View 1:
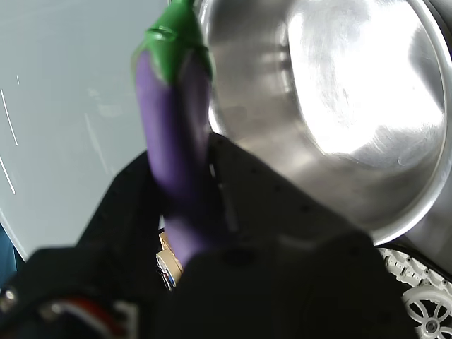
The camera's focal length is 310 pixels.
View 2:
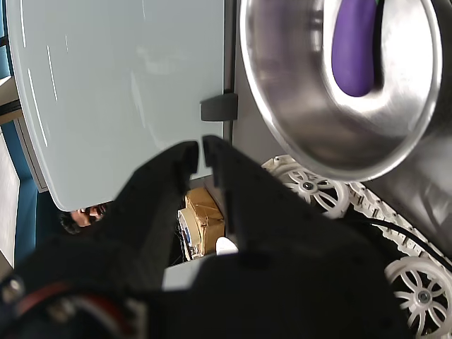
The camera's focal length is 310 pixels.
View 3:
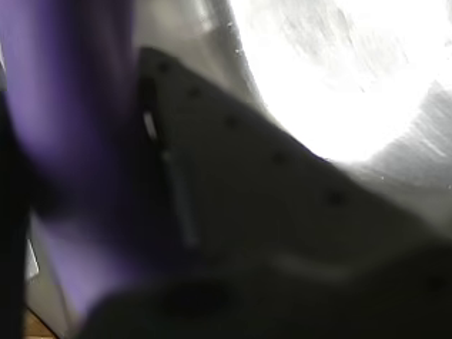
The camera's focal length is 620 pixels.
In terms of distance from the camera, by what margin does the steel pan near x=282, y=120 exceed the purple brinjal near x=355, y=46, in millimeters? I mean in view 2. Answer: 46 millimeters
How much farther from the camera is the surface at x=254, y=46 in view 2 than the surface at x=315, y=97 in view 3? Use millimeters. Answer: 43 millimeters
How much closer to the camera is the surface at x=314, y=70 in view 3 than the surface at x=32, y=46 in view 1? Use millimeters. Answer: 75 millimeters
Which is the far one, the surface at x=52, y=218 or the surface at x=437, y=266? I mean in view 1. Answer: the surface at x=52, y=218
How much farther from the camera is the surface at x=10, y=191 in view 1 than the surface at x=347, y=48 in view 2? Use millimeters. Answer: 137 millimeters
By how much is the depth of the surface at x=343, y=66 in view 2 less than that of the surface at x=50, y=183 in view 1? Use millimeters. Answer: 170 millimeters
